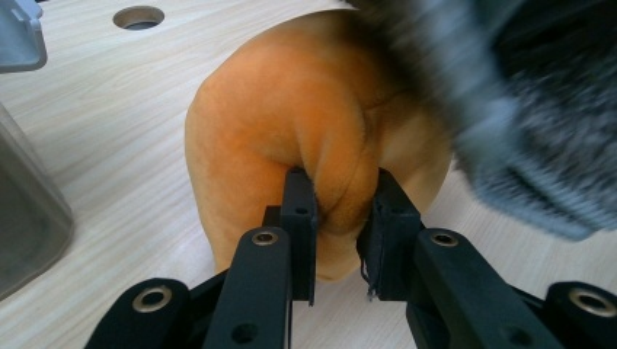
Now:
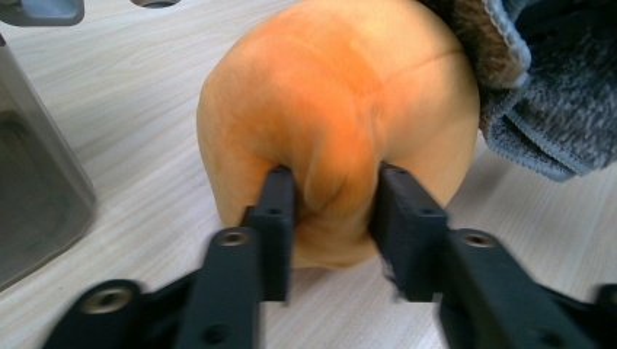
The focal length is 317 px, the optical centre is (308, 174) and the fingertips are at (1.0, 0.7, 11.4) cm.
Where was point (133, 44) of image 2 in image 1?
[115, 66]
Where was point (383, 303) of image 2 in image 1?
[345, 315]
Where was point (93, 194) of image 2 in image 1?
[70, 216]
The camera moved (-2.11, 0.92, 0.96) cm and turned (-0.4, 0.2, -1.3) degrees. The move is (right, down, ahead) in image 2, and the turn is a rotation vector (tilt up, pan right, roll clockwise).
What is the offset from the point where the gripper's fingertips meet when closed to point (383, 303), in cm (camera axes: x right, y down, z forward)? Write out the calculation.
Same point in image 1: (345, 315)
Lens distortion: small
Without the rotation = (345, 315) rotated by (0.4, -0.2, 1.3) degrees = (341, 313)
Parallax in x = 341 − 383 = -42 px
Pixels from centre = 341 − 308 = 33 px
Depth = (focal length × move right − pixels from centre × move ahead) ÷ parallax = (317 × (-2.11) − 33 × 0.96) ÷ (-42) = (-668.87 − 31.68) ÷ (-42) = -700.55 ÷ (-42) = 16.7 cm
Right of the camera = (x − centre x) × depth ÷ focal length = (383 − 308) × 16.7 ÷ 317 = 4.0 cm
Down from the camera = (y − centre y) × depth ÷ focal length = (303 − 174) × 16.7 ÷ 317 = 6.8 cm
From the fingertips = (right, down, depth) − fingertips = (4.0, 6.8, 16.7) − (1.0, 0.7, 11.4) = (3.0, 6.1, 5.3) cm
Would the fingertips close on that exact spot? no
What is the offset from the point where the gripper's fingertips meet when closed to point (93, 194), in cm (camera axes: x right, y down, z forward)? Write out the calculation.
Same point in image 1: (70, 216)
Lens distortion: small
Without the rotation = (70, 216) rotated by (0.4, -0.2, 1.3) degrees = (68, 208)
Parallax in x = 68 − 93 = -25 px
Pixels from centre = 68 − 308 = -240 px
Depth = (focal length × move right − pixels from centre × move ahead) ÷ parallax = (317 × (-2.11) − (-240) × 0.96) ÷ (-25) = (-668.87 − (-230.4)) ÷ (-25) = -438.47 ÷ (-25) = 17.5 cm
Right of the camera ≈ -12.0 cm
Down from the camera ≈ 1.1 cm
From the fingertips = (right, down, depth) − fingertips = (-12.0, 1.1, 17.5) − (1.0, 0.7, 11.4) = (-13.0, 0.4, 6.1) cm
Would the fingertips close on that exact spot? no
